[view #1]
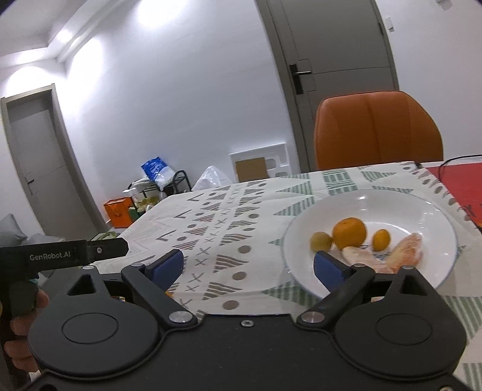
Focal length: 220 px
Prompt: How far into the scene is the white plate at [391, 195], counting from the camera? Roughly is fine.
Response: 0.3 metres

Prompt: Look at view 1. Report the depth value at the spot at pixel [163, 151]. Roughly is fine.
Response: 2.0 metres

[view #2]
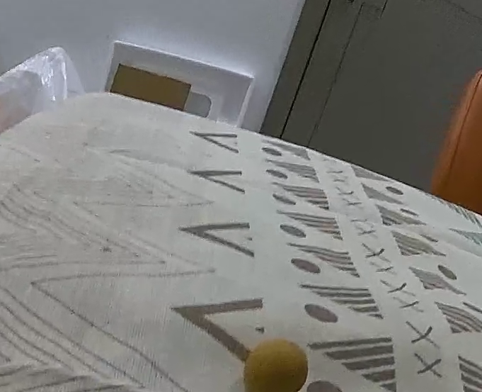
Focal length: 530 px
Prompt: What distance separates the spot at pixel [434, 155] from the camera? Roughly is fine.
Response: 1.7 metres

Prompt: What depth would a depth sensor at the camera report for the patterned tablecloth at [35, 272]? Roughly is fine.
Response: 0.2 metres

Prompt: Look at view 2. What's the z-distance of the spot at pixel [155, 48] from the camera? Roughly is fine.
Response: 1.6 metres

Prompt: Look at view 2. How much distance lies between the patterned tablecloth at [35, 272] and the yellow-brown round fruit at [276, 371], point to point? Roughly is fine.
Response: 0.1 metres

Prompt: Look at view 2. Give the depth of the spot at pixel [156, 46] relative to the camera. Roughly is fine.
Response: 1.6 metres

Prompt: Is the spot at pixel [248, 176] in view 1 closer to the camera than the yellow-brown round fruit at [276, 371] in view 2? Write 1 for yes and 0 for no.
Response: 0

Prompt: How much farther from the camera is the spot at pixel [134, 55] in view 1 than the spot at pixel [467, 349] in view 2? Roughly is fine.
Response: 1.3 metres

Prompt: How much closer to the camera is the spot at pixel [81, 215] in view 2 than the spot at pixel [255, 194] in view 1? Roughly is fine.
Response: 0.2 metres

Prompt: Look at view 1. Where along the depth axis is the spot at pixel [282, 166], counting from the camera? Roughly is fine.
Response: 1.7 metres

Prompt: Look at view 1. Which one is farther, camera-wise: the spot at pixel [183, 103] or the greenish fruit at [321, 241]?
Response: the spot at pixel [183, 103]

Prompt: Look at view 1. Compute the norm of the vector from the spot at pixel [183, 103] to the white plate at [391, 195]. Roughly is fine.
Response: 1.8 metres

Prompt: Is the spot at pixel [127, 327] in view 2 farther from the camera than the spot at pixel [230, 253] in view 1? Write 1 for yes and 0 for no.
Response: 0

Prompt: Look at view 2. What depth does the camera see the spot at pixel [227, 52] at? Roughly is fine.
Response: 1.6 metres

